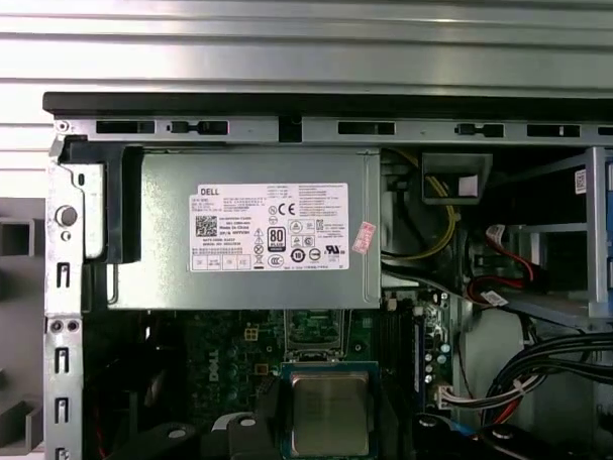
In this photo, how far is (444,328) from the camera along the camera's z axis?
34.2 centimetres

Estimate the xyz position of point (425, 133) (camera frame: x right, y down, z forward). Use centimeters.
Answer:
(5.7, -4.6, 19.1)

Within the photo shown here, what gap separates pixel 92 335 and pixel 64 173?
0.080 m

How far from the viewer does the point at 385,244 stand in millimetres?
352

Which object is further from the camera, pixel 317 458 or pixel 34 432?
pixel 34 432

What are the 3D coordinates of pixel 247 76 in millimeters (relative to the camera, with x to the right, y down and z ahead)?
(-52, -138, 358)

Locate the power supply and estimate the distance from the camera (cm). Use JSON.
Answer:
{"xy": [247, 231], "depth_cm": 19.6}

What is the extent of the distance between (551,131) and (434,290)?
7.01 inches

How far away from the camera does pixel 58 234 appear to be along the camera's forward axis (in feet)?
0.586

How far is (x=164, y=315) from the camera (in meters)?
0.300

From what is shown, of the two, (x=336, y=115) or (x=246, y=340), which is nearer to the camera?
(x=336, y=115)

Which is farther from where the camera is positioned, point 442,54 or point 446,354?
point 442,54

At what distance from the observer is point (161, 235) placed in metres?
0.194

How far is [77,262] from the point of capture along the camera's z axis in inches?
7.03

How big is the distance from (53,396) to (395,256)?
10.02 inches

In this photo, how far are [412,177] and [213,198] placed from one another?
8.41 inches

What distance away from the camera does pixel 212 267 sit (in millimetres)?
195

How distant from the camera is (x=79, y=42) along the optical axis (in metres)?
0.352
